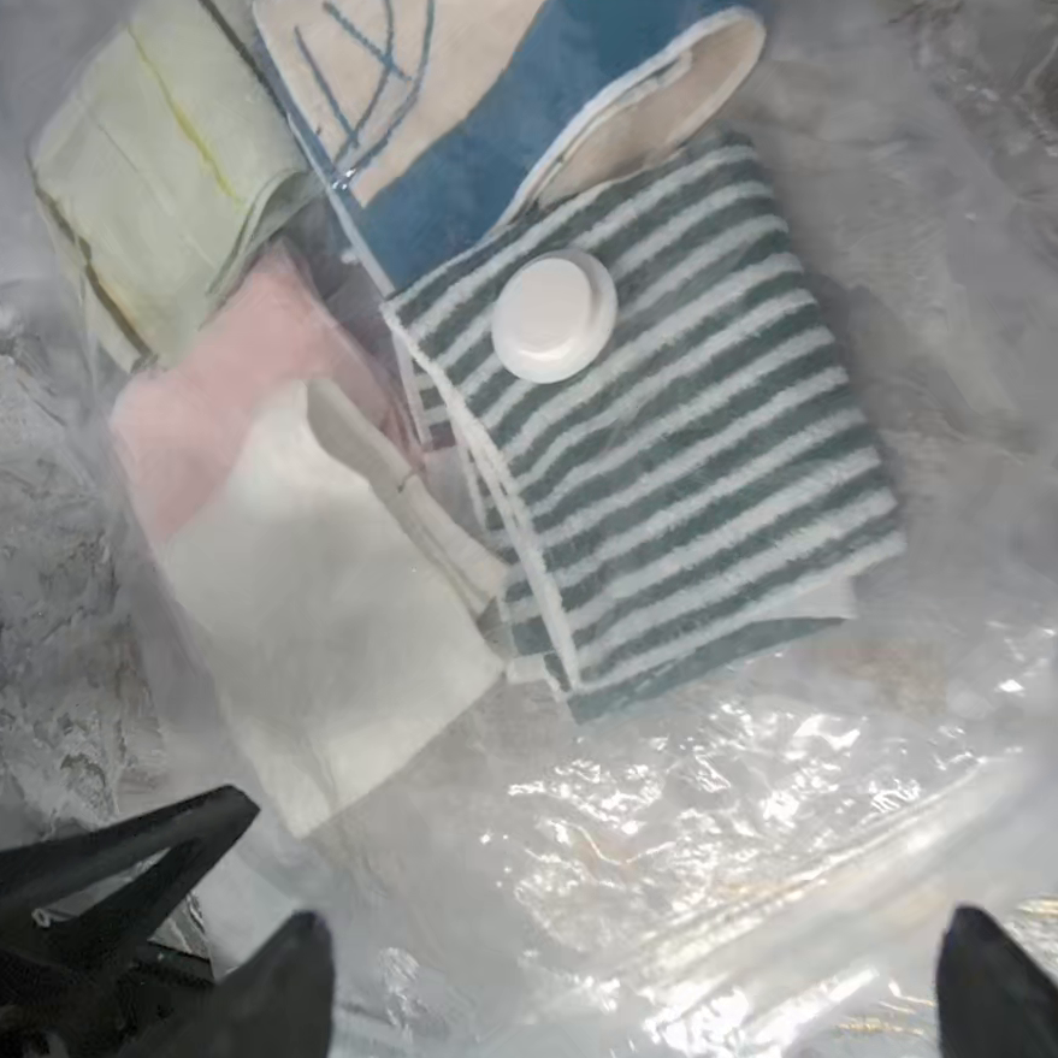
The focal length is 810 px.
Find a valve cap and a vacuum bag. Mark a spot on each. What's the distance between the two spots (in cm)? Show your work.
Valve cap: pixel (555, 315), depth ≈ 34.2 cm
Vacuum bag: pixel (773, 831), depth ≈ 34.4 cm
Offset in the image plane ≈ 22.4 cm
Depth offset = 34.4 − 34.2 = 0.2 cm
Total distance = √(offset in the image plane² + depth offset²) = √(22.4² + 0.2²) = 22.4 cm
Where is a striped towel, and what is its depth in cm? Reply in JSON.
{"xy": [684, 468], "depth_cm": 33.9}
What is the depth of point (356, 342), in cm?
42.5
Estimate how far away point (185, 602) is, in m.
0.468
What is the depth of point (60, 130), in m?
0.534
